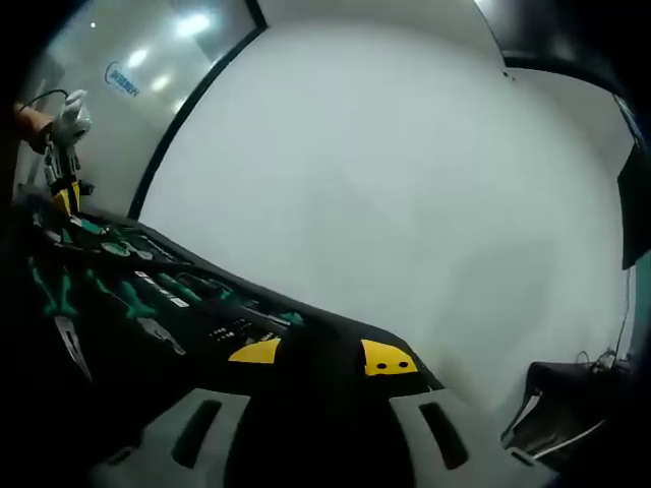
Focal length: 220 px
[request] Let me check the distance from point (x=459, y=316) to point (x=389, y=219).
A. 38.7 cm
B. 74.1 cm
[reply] A.
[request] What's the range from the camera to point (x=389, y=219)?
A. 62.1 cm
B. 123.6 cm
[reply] A.
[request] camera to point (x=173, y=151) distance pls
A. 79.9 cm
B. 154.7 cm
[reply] A.
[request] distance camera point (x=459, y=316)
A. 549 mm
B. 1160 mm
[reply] A.
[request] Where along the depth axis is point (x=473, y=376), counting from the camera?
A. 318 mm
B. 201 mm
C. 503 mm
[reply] C.
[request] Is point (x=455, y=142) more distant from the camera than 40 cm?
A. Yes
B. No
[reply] A.
